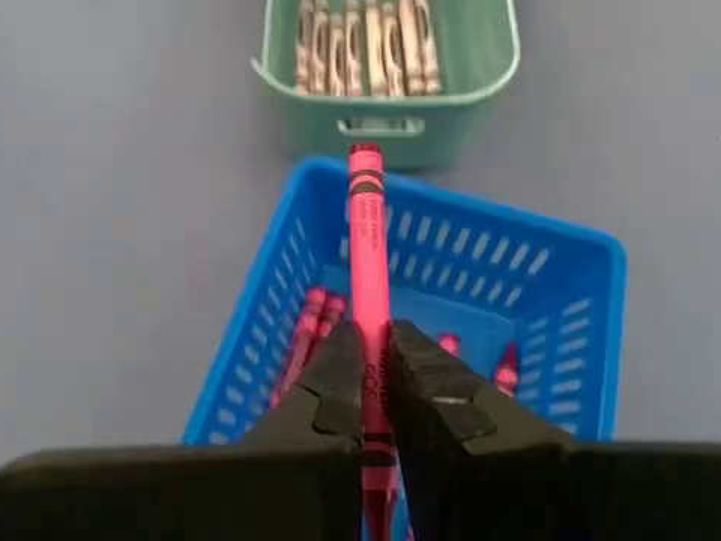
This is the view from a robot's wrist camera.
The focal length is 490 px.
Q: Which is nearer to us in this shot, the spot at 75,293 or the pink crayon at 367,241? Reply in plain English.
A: The pink crayon at 367,241 is in front.
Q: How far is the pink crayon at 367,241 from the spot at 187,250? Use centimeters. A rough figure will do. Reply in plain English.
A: Looks like 13 cm.
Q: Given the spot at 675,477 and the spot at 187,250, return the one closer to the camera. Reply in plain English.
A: Should be the spot at 675,477.
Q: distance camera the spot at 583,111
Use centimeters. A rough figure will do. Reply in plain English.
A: 26 cm from the camera.
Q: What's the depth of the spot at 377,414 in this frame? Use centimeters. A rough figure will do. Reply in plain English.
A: About 10 cm.
